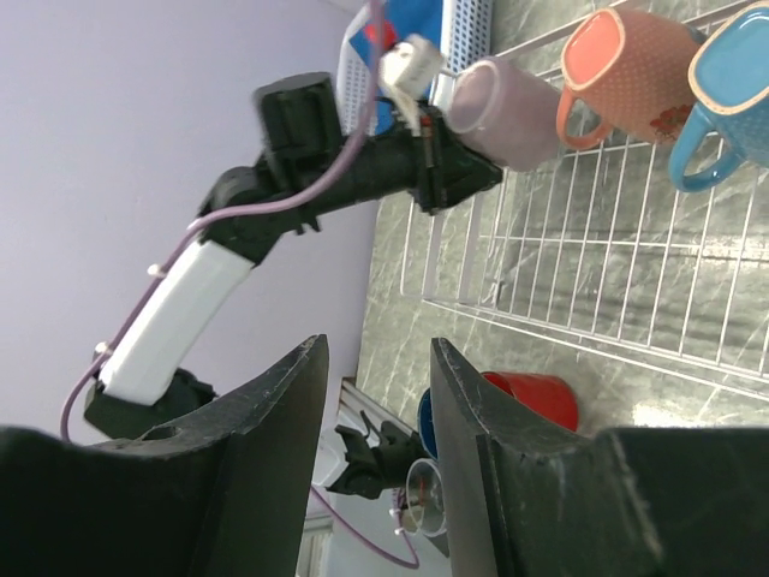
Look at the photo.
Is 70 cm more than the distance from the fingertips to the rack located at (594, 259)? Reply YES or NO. YES
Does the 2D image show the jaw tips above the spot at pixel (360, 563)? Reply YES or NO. YES
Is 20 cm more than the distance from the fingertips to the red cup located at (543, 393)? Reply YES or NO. NO
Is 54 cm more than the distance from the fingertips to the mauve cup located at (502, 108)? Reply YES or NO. YES
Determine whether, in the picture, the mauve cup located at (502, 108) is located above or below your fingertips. above
